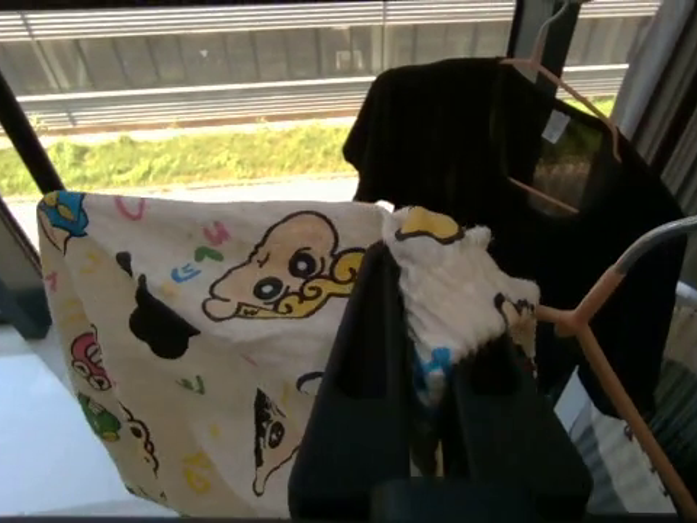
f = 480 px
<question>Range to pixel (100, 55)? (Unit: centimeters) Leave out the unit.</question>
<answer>100.8</answer>
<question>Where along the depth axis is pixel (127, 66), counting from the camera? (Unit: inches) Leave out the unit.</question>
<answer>40.5</answer>
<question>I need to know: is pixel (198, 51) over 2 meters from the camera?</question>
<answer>No.</answer>
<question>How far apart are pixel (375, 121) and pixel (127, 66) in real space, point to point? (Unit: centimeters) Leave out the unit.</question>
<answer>71.2</answer>
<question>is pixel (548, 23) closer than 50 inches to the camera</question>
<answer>Yes.</answer>
